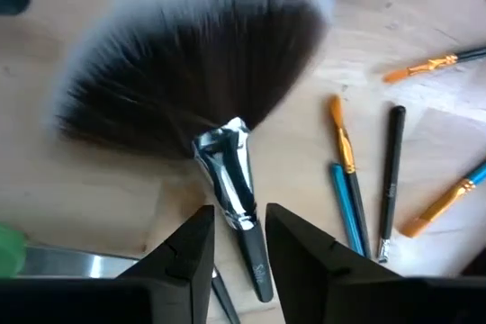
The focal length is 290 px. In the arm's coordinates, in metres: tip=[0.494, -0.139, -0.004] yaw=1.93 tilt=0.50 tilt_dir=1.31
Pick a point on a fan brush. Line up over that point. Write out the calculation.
Fan brush: pixel (220, 107)
Where the gripper would land: (241, 215)
Error right in the picture ≈ -0.005 m
Error up in the picture ≈ 0.043 m
Picture right, in the arm's axes = (cos(yaw), sin(yaw)) = (cos(1.93), sin(1.93)) = (-0.352, 0.936)
Picture up, in the arm's axes = (-sin(yaw), cos(yaw)) = (-0.936, -0.352)
Move = error right × picture right + error up × picture up = -0.005 × (-0.352, 0.936) + 0.043 × (-0.936, -0.352) = (-0.038, -0.020) m
Goal = tip + move = (0.494, -0.139) + (-0.038, -0.020) = (0.456, -0.159) m
Length of the move = √((-0.038)² + (-0.020)²) = 0.043 m
Lined up to begin with (within 0.02 m)? 0.043 ≥ 0.02, so no
